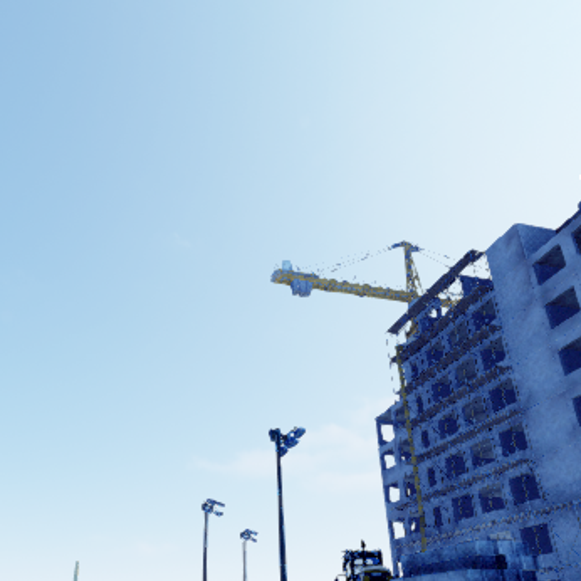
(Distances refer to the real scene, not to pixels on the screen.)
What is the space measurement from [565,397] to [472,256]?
17.0 meters

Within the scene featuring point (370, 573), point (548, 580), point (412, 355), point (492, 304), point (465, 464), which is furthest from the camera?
point (412, 355)

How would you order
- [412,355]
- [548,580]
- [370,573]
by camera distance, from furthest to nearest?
[412,355], [548,580], [370,573]

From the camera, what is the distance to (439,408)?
54127 millimetres

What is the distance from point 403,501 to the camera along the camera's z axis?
5802 centimetres

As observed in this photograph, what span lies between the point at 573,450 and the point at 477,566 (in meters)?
29.7

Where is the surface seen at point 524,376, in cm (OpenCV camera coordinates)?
(1902, 752, 4538)

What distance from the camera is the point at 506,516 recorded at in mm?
43851

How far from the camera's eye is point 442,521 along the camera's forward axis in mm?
51210

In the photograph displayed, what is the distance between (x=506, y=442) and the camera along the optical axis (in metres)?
47.0

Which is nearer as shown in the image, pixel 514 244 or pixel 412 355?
pixel 514 244

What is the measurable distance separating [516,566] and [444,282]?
44605 mm

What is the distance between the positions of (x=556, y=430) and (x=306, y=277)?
148 feet

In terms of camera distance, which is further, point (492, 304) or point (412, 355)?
point (412, 355)

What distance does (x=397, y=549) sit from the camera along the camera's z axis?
178ft

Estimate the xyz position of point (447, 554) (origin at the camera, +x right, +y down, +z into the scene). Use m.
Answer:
(4.67, 7.98, 15.48)

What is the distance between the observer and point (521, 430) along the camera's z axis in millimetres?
48035

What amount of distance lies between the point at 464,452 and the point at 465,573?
38767mm

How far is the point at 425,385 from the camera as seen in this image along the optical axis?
58.4 meters

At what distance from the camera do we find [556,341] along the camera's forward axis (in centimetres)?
4313

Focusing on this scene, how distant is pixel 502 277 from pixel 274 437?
1163 inches

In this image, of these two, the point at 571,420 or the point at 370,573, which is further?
the point at 571,420

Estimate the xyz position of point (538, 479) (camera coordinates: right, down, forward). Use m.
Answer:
(19.06, 14.95, 41.70)
